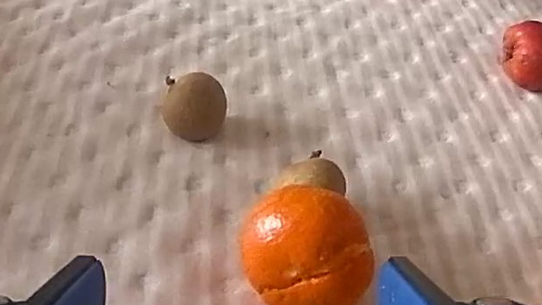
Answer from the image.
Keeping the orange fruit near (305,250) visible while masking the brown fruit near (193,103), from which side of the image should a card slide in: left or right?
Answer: left
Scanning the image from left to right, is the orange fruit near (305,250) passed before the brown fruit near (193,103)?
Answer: no
